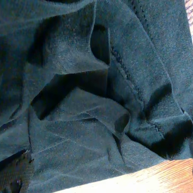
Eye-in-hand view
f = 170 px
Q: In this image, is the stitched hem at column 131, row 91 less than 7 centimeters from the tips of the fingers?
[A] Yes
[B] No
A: A
